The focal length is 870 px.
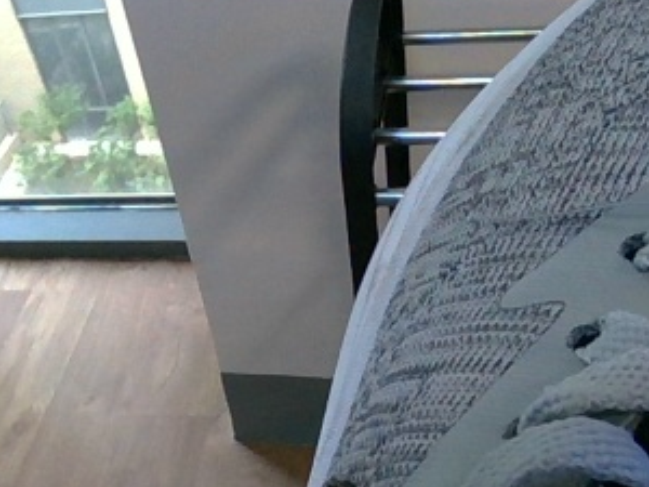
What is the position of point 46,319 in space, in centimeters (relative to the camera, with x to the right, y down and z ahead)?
(-36.2, 9.9, 110.6)

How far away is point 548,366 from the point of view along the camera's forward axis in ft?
0.286

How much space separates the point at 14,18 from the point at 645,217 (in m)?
1.140

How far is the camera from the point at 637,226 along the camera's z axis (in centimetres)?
10.0

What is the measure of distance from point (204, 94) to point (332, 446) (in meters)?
0.528

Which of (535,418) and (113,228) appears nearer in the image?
(535,418)

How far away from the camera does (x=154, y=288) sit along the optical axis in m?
1.132

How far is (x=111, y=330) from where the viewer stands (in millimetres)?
1081

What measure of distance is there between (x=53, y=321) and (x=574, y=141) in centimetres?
106.4

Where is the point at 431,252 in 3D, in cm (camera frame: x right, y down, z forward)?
(1.5, 0.1, 11.9)

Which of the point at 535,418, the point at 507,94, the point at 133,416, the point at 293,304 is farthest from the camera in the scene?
the point at 133,416

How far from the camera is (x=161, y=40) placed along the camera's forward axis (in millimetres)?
619

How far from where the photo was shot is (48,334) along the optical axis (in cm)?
108.5

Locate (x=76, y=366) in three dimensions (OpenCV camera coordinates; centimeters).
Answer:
(-30.4, 15.1, 103.7)

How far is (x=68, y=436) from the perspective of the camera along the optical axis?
0.957 meters

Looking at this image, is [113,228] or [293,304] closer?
[293,304]

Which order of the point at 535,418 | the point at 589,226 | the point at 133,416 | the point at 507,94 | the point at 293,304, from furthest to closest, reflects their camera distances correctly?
the point at 133,416 > the point at 293,304 > the point at 507,94 > the point at 589,226 > the point at 535,418

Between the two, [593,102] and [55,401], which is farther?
[55,401]

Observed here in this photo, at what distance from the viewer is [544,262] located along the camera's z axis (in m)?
0.103

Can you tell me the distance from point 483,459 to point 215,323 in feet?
2.411

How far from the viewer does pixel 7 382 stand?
102.8 cm

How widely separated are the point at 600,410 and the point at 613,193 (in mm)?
37

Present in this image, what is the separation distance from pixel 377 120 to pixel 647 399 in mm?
385
